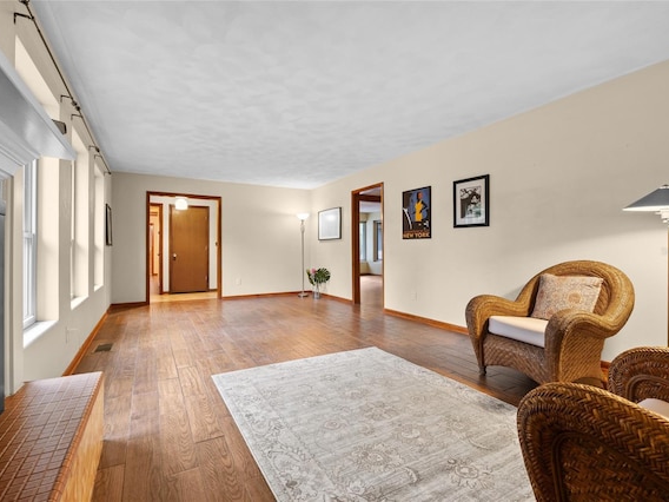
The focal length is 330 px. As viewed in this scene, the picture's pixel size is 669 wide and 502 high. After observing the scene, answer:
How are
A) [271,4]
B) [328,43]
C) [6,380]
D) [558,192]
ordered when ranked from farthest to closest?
[558,192] > [328,43] > [271,4] > [6,380]

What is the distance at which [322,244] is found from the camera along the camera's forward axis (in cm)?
706

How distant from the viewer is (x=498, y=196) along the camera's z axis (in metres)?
3.60

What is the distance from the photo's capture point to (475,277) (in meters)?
3.83

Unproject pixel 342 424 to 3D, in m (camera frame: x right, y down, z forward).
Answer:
(0.04, 0.99, 1.88)

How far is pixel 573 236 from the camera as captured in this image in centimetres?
298

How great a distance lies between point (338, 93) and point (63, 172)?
2249 millimetres

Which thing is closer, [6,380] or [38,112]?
[38,112]

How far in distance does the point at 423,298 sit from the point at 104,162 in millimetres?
4757

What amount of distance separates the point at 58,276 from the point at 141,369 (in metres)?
0.99

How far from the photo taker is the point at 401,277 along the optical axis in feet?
16.1

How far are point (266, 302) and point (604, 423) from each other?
594 centimetres

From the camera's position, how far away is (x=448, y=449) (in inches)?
65.4

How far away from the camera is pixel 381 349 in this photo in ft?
10.9

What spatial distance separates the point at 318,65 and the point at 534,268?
106 inches

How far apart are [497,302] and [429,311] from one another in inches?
68.8

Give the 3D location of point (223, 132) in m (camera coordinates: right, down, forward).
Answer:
(-1.30, -1.38, 3.81)

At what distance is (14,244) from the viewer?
1505 mm

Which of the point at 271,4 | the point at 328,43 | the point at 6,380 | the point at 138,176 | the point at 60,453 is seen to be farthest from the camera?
the point at 138,176

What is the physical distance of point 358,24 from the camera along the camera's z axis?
6.54ft

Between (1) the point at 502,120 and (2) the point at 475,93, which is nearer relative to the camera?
(2) the point at 475,93

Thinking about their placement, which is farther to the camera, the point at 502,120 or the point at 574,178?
the point at 502,120

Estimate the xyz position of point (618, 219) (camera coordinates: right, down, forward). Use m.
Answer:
(2.27, -0.25, 2.71)
